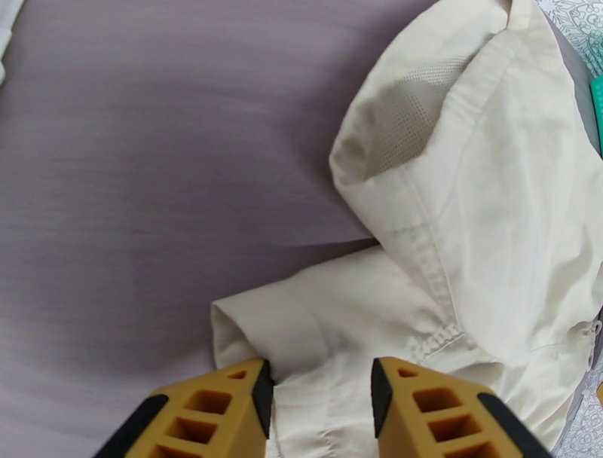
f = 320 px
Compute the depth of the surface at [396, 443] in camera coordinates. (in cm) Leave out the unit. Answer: 6.0
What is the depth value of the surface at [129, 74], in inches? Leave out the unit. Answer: 3.4
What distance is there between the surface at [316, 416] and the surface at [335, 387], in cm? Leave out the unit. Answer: 1.5
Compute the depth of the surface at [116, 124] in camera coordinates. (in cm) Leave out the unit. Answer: 8.5
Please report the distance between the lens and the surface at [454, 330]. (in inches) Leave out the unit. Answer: 4.5
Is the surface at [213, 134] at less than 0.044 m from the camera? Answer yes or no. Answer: no
